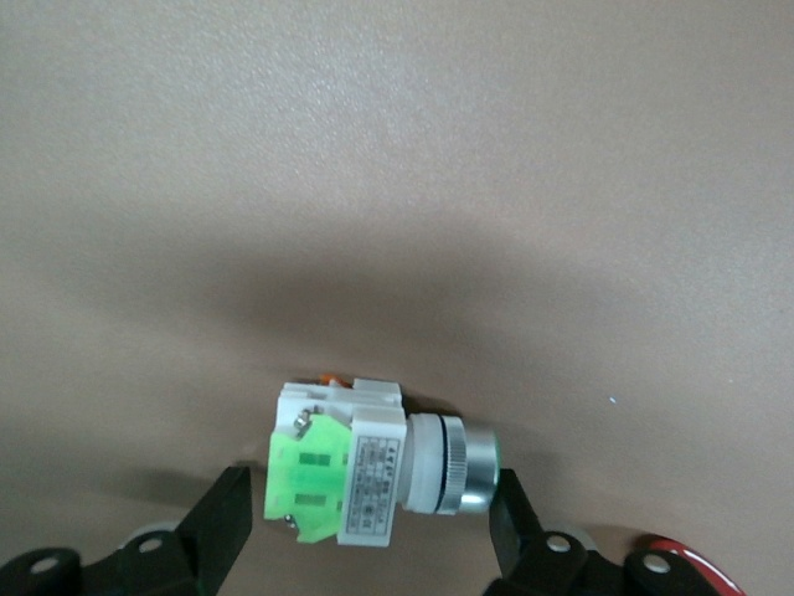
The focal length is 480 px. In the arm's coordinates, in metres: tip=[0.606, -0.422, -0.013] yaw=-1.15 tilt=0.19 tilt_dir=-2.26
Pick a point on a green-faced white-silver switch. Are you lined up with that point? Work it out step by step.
Green-faced white-silver switch: pixel (360, 478)
Going straight down, the gripper lands at: (370, 485)
Error right in the image ~ -0.002 m
Error up in the image ~ 0.026 m
Image right, in the arm's axes = (cos(yaw), sin(yaw)) = (cos(-1.15), sin(-1.15)) = (0.408, -0.913)
Image up, in the arm's axes = (-sin(yaw), cos(yaw)) = (0.913, 0.408)
Move = error right * image right + error up * image up = -0.002 * (0.408, -0.913) + 0.026 * (0.913, 0.408) = (0.023, 0.012) m
Goal = tip + move = (0.606, -0.422) + (0.023, 0.012) = (0.629, -0.410) m
Length of the move = sqrt(0.023**2 + 0.012**2) = 0.026 m
Lined up (within 0.02 m)? 0.026 >= 0.02, so no
